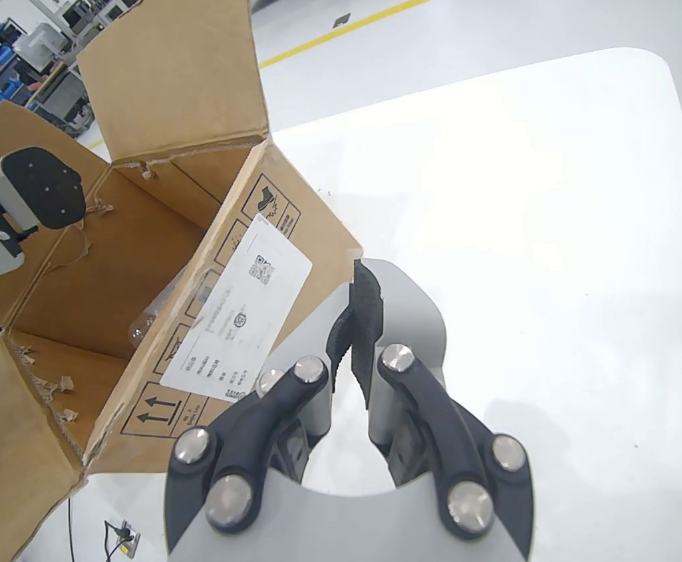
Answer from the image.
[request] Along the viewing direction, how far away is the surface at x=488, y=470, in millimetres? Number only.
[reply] 65
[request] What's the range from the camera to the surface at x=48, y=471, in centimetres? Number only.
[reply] 17.2
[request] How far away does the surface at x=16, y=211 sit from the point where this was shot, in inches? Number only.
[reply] 8.7
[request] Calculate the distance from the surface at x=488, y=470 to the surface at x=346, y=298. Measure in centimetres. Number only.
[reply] 7.0
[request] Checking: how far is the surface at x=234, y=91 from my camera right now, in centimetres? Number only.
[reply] 24.7
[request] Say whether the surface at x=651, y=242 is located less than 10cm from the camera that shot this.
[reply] no
